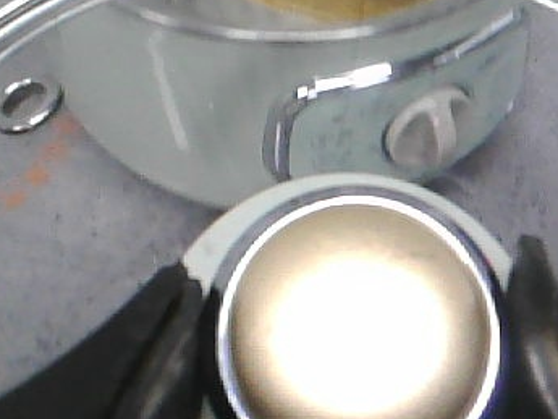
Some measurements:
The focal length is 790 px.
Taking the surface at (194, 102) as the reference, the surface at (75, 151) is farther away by 10.9 cm.
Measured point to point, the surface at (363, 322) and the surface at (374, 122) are 19.2 cm apart.
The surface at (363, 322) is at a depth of 11.2 cm.
